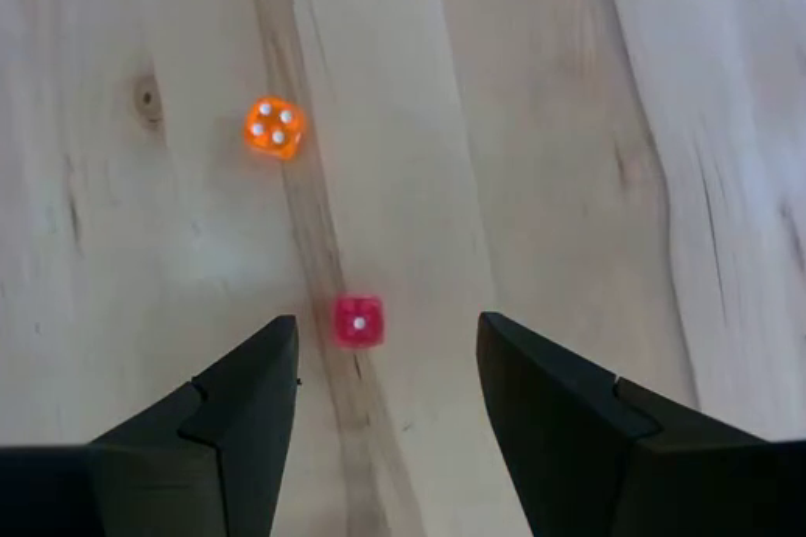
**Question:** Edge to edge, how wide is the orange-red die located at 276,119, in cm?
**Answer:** That'd be about 1.6 cm.

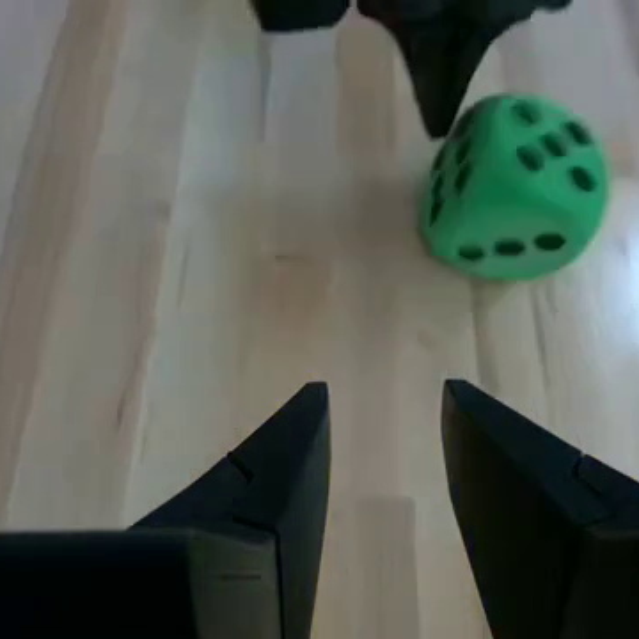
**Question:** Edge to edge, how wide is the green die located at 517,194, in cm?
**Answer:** That'd be about 9.6 cm.

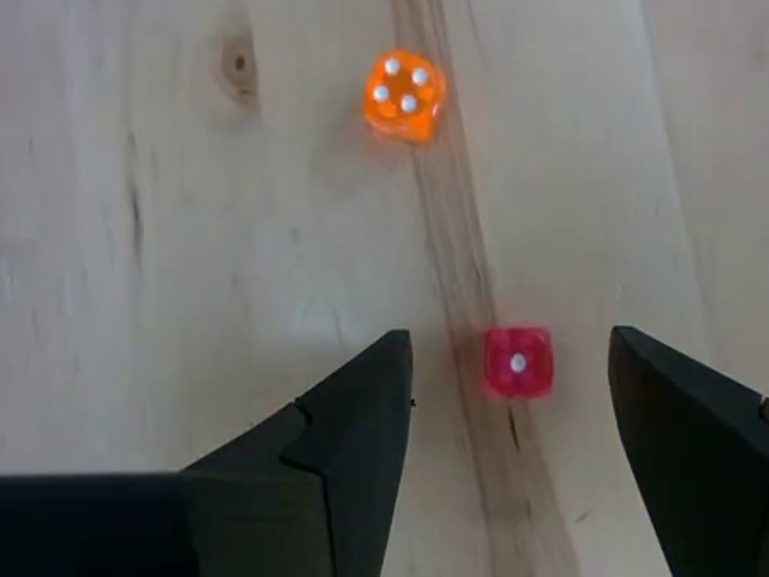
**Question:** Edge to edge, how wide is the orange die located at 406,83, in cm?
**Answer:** That'd be about 1.6 cm.

